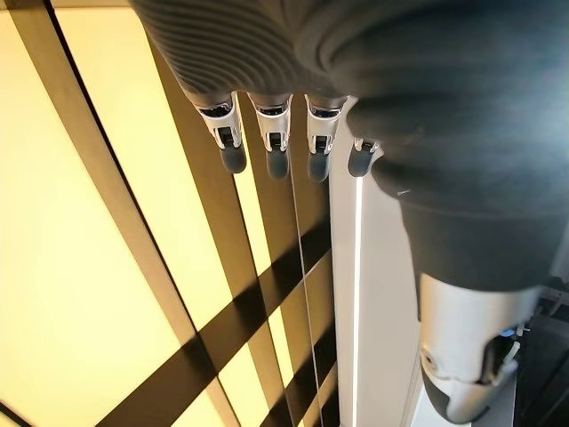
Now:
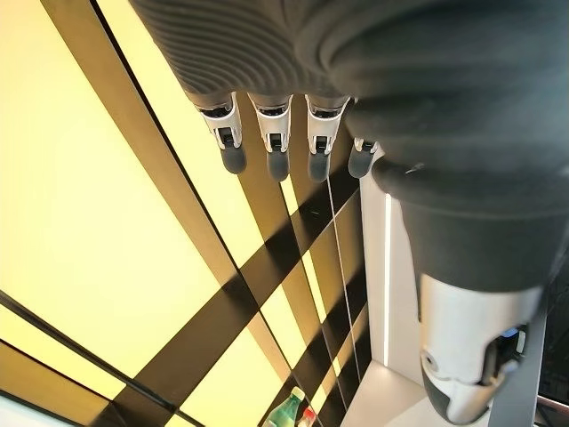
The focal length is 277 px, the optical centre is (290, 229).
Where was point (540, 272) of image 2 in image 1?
on the gripper
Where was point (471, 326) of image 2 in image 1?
on the gripper
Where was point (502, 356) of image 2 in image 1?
on the gripper
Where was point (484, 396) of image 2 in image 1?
on the gripper
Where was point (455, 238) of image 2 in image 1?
on the gripper
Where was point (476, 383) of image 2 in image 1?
on the gripper
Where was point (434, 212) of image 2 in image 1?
on the gripper
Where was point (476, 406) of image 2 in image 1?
on the gripper
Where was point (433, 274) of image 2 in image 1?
on the gripper
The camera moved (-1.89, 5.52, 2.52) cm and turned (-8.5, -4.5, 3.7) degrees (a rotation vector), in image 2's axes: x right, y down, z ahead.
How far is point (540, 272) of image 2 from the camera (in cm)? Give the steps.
Same point in image 1: it moves with the camera, so can't triangulate
Depth ~ 6.4 cm
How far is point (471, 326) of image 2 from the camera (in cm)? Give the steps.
Same point in image 1: it moves with the camera, so can't triangulate
Depth ~ 7.8 cm
